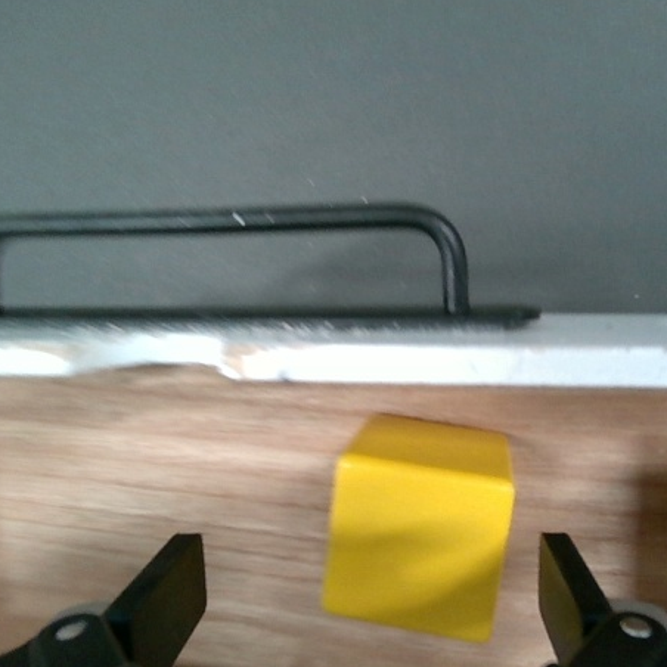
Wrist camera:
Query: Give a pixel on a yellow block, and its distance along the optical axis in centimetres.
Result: (x=421, y=530), 16 centimeters
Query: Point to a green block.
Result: can't see any green block
